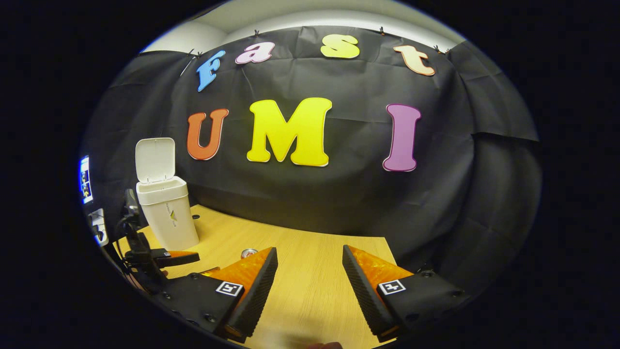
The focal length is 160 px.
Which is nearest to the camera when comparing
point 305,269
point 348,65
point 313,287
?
point 313,287

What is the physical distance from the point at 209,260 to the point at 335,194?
57.9 centimetres

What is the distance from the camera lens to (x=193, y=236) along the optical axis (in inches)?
17.32

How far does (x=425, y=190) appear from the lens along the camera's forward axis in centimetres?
54.6

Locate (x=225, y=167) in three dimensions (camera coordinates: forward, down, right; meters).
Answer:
(0.665, -0.062, -0.413)

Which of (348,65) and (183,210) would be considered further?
(348,65)

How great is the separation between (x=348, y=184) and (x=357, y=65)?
2.031 ft

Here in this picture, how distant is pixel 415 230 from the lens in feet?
1.96

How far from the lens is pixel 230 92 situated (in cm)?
58.7

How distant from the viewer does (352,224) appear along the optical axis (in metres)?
0.66

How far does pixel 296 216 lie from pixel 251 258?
582 millimetres

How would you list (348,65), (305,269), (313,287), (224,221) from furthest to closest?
(224,221)
(348,65)
(305,269)
(313,287)

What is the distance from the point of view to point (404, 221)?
0.60 metres

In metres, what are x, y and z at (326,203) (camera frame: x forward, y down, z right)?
(0.638, 0.114, 0.066)

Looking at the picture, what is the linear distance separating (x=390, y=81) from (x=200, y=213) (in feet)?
4.11

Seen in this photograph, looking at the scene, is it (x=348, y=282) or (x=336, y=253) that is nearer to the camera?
(x=348, y=282)

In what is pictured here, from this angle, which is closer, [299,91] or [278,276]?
[278,276]

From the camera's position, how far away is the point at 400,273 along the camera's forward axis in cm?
7.8

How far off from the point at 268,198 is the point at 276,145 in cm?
26.9

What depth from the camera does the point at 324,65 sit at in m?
0.52

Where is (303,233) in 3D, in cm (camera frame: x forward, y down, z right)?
(69.4, 29.2, -3.4)

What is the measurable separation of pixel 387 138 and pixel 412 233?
0.54 m

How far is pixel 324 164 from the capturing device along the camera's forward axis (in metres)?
0.59
